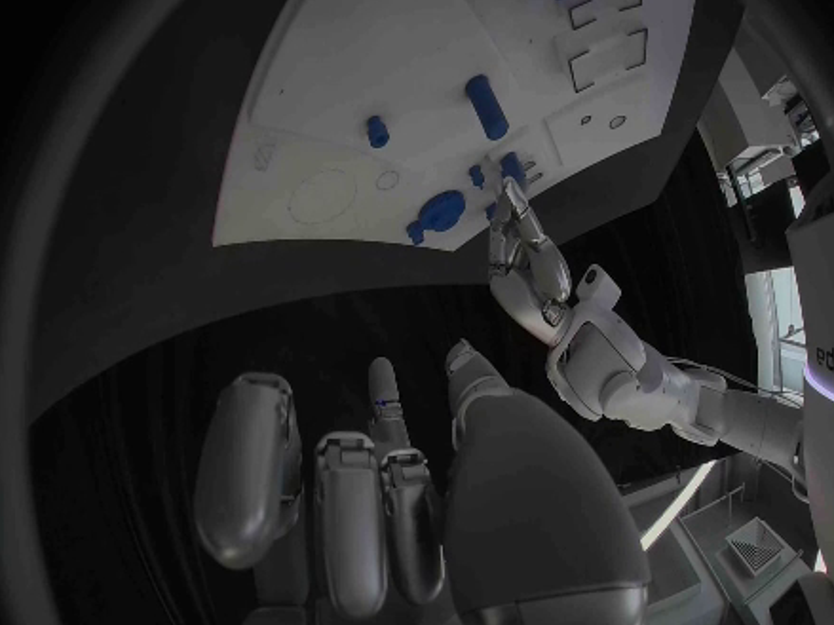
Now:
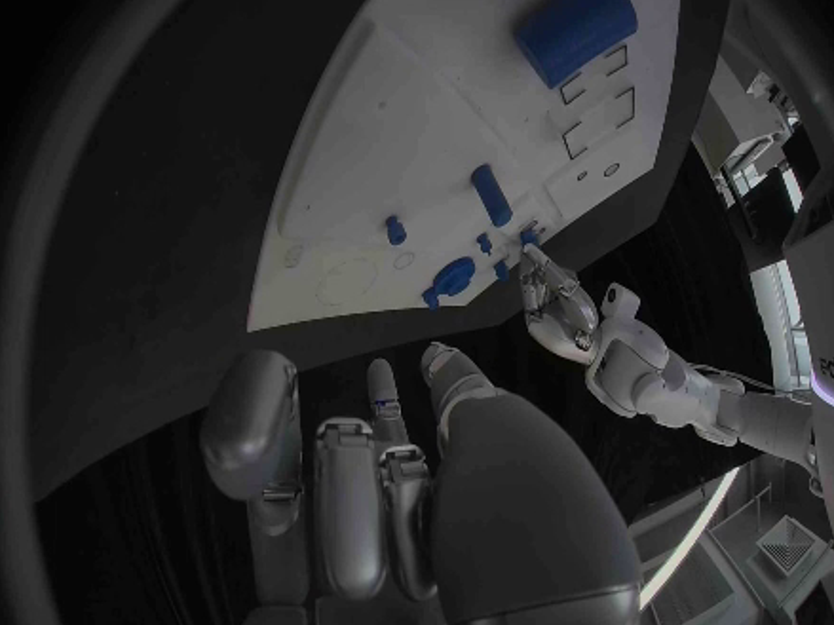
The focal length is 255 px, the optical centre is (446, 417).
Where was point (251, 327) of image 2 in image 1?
[217, 241]
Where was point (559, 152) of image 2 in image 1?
[563, 86]
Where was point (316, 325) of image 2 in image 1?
[288, 248]
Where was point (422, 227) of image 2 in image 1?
[408, 133]
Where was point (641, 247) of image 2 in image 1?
[637, 229]
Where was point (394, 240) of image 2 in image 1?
[375, 141]
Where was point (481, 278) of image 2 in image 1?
[471, 220]
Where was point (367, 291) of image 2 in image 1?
[346, 212]
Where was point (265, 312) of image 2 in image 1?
[232, 223]
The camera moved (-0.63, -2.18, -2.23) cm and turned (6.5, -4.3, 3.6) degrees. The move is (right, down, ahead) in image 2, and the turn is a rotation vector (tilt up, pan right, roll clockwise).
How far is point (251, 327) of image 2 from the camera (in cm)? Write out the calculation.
In image 1: (217, 241)
Lens distortion: too large to triangulate
Depth by eye ≈ 18.8 cm
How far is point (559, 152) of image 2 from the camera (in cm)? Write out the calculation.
In image 1: (563, 86)
Lens distortion: too large to triangulate
Depth by eye ≈ 17.5 cm
